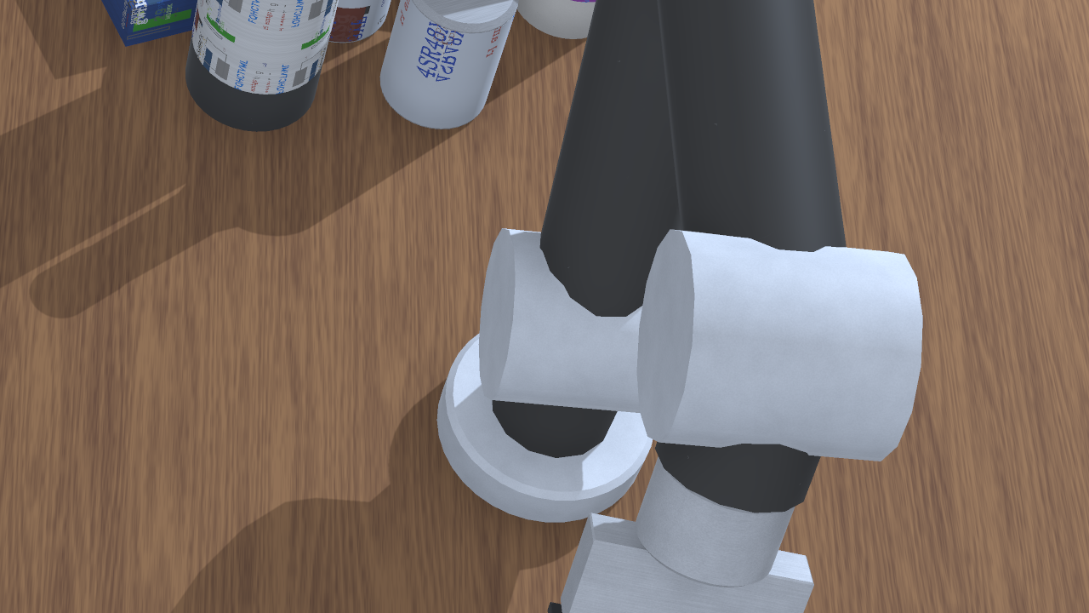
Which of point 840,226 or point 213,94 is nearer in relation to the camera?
point 840,226

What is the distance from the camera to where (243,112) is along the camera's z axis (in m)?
1.709

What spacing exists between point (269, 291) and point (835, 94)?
1.494 ft

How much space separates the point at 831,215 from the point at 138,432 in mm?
520

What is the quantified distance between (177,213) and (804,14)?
1.757 ft

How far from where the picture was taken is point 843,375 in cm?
120.2

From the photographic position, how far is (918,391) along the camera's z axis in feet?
5.674

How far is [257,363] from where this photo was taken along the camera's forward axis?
1625mm

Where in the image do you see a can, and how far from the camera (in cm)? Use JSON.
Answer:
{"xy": [444, 59], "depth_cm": 169.7}

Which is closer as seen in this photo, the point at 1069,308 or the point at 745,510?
the point at 745,510

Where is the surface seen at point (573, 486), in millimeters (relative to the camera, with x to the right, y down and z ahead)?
(17, 109, 1585)

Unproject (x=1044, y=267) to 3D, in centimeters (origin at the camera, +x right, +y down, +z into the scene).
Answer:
(34.7, -2.7, 181.4)

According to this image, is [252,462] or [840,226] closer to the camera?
[840,226]

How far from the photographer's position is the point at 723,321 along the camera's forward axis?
1.190 m

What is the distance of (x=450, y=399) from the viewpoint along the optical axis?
1602 millimetres

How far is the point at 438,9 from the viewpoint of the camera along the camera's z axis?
1.674m

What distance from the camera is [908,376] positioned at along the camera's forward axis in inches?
47.57

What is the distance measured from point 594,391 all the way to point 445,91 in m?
0.300
